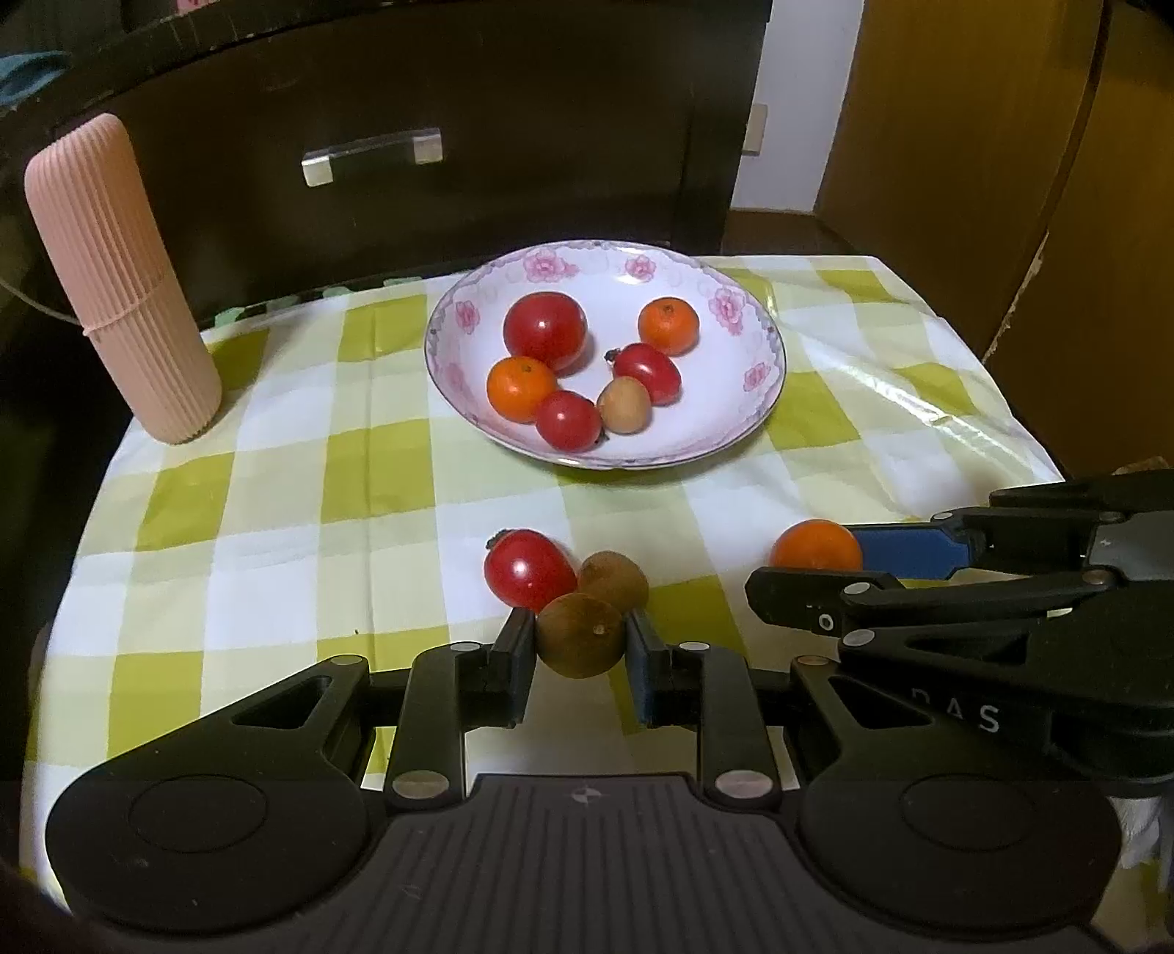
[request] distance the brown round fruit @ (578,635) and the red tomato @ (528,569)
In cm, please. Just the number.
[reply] 6.1
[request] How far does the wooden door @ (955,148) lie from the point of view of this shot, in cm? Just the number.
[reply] 52.0
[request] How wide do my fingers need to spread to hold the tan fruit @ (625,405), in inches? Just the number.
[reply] 1.0
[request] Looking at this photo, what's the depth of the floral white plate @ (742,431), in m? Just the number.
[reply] 0.229
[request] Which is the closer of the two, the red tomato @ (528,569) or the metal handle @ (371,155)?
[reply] red tomato
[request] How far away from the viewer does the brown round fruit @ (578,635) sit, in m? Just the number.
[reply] 0.140
